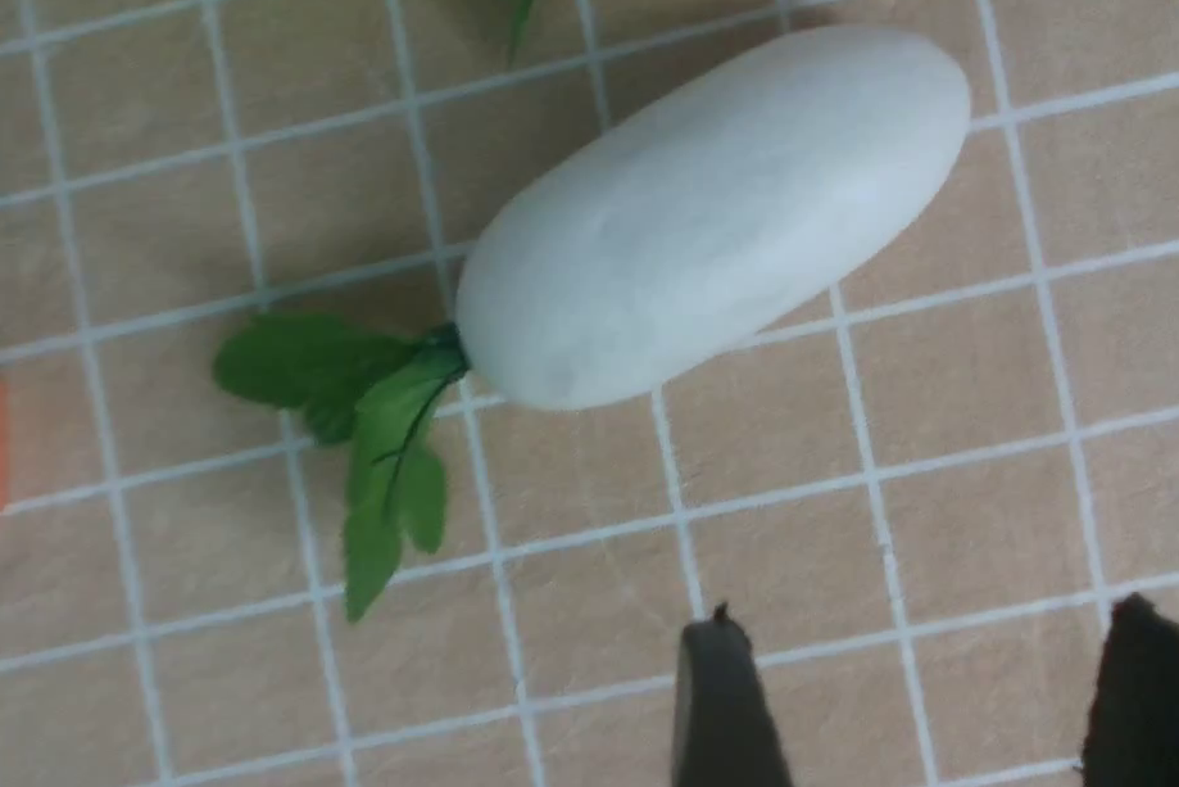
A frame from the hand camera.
How wide should I open the fingers to get around the white radish @ (757, 184)? Roughly is fine.
55 mm.

What does the white radish @ (757, 184) measure lengthwise? Roughly is fine.
129 mm.

